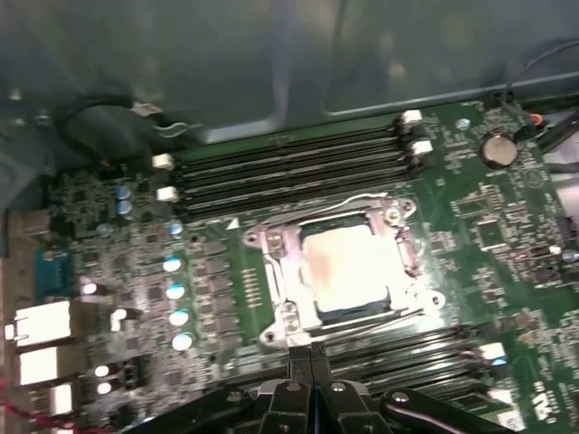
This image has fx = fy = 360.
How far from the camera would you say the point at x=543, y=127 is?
21.3 cm

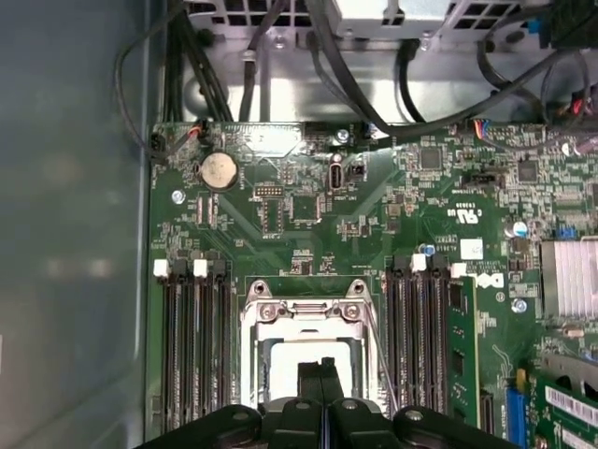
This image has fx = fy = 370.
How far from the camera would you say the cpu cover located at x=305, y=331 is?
20.1 cm

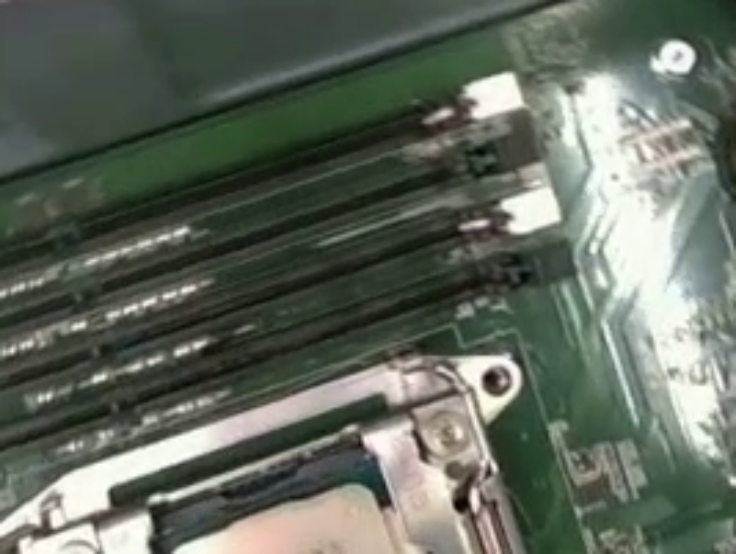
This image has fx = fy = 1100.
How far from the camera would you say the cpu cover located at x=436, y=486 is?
19.9 cm

